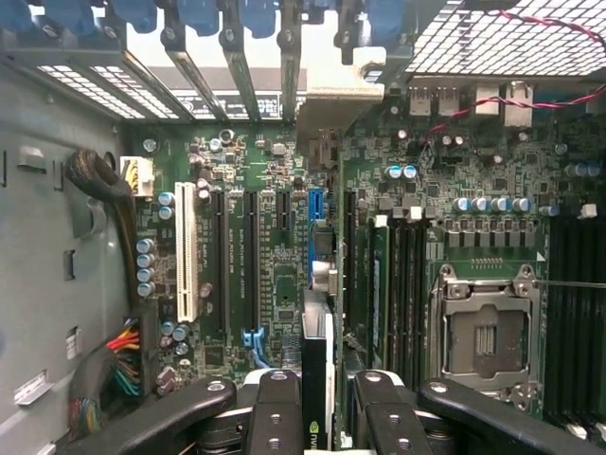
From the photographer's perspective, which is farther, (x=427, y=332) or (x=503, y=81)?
(x=427, y=332)

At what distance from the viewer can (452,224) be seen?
9.71 inches

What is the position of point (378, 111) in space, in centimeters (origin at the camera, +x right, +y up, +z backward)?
(4.8, 7.6, -23.6)

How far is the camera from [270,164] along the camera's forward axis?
0.788ft

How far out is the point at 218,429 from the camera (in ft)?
0.303

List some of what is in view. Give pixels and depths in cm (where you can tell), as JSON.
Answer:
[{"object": "gpu", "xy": [314, 394]}, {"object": "motherboard", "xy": [275, 285], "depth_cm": 24.4}]

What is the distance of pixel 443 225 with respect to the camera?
0.246m

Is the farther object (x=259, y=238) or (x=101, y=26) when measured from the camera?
(x=259, y=238)

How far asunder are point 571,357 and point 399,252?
0.143 meters

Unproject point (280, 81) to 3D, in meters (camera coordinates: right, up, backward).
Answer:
(-0.010, 0.067, -0.165)

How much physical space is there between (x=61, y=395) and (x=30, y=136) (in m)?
0.117

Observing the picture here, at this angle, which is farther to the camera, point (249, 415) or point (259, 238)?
point (259, 238)

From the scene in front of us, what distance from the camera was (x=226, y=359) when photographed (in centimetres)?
24.5

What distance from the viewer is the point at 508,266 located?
9.82 inches

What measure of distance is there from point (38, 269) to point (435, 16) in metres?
0.189

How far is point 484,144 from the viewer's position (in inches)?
9.60

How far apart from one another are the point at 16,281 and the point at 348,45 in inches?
6.11

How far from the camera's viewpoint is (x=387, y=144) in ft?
0.795
